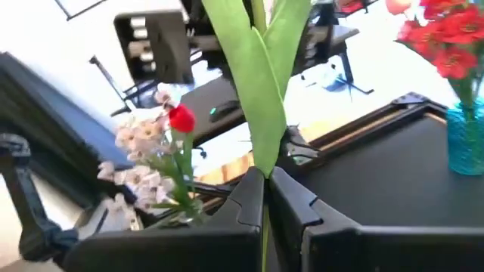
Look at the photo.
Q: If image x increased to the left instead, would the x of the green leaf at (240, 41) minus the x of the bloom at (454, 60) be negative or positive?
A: Positive.
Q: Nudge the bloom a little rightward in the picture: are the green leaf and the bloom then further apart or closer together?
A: Further apart.
